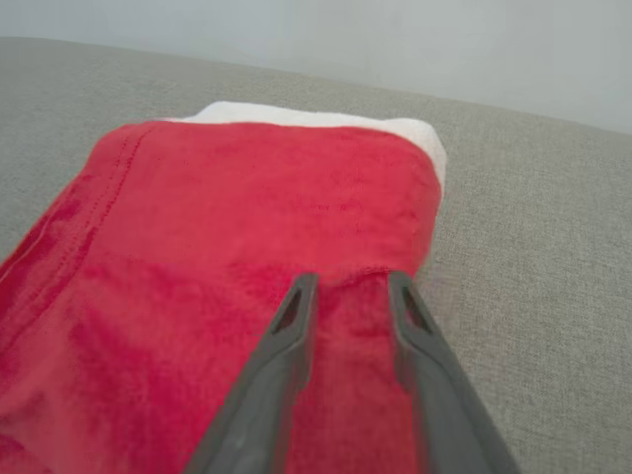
1. Calculate the distance from the spot at pixel (301, 211) to the spot at pixel (445, 239). In cm, please. Just the number.
8.9
2. Is it the spot at pixel (301, 211) or the spot at pixel (445, 239) that's closer to the camera?
spot at pixel (301, 211)
3. Need the closer of the spot at pixel (232, 175) and the spot at pixel (46, 364) to the camera.
spot at pixel (46, 364)
4. Work out whether the spot at pixel (448, 293) or the spot at pixel (293, 9) is the more distant one.
spot at pixel (293, 9)
5. Camera distance of the spot at pixel (199, 378), in cm? Just the number.
12.5
